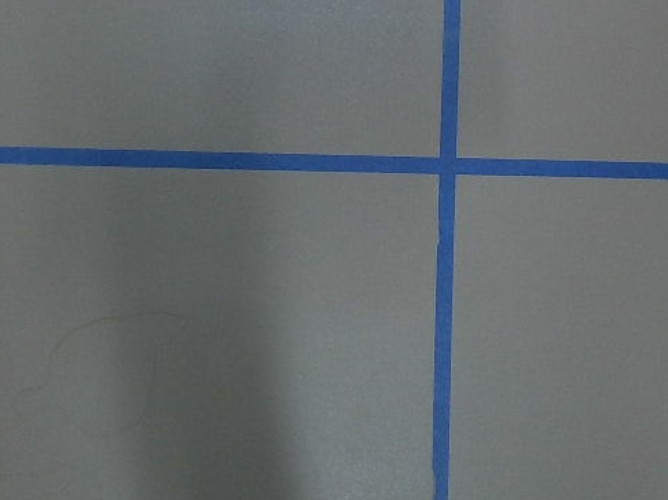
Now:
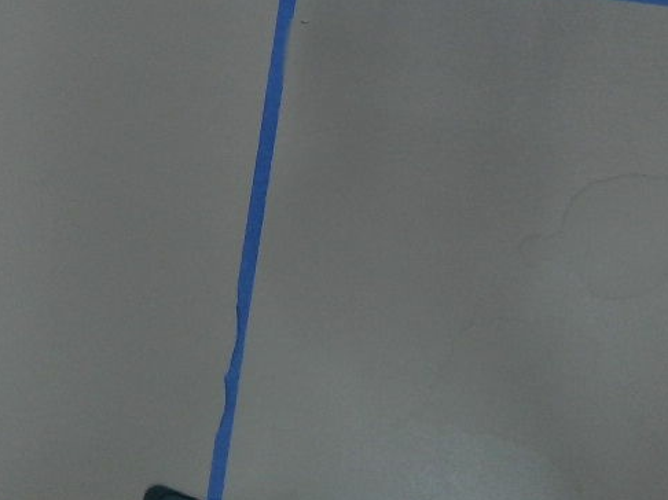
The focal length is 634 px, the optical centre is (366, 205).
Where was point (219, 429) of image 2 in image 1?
out of view
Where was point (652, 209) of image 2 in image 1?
[136, 345]
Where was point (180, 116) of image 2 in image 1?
out of view
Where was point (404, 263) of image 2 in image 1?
out of view
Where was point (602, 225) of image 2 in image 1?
[96, 367]
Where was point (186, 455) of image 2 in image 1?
out of view
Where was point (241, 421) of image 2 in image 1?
out of view
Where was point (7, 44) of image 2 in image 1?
out of view
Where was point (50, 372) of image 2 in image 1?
out of view
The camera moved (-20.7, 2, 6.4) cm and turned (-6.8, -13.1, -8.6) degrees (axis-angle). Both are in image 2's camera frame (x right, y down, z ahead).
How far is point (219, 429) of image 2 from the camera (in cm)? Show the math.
In image 1: out of view, so can't triangulate
Estimated depth ≈ 39.9 cm
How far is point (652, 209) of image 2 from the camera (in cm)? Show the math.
In image 1: (136, 345)
Lens distortion: small
Corrected for the turn = (136, 345) rotated by (6.8, 13.1, 8.6) degrees = (281, 239)
Disparity in x = 281 − 652 = -371 px
Pixels from centre = 281 − 366 = -85 px
Depth = (focal length × move right − pixels from centre × move ahead) ÷ disparity = (634 × (-20.7) − (-85) × 6.4) ÷ (-371) = (-13123.8 − (-544)) ÷ (-371) = -12579.8 ÷ (-371) = 33.9 cm
